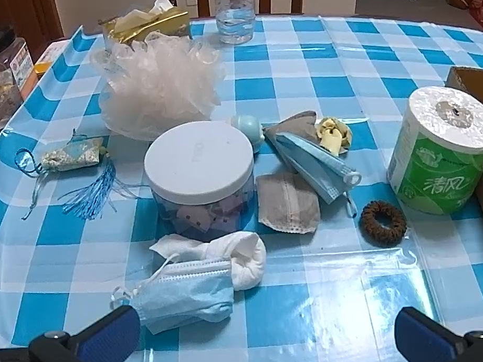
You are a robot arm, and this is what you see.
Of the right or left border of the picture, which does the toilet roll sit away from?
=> Left.
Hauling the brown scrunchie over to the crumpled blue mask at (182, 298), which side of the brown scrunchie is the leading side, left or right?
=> Left.
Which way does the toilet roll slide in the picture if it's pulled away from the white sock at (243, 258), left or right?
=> Right.
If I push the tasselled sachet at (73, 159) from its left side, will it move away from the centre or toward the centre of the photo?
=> Toward the centre.
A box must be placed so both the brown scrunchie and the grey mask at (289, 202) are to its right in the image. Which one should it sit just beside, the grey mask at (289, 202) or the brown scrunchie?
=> The grey mask.
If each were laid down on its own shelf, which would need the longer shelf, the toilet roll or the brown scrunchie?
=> The toilet roll.
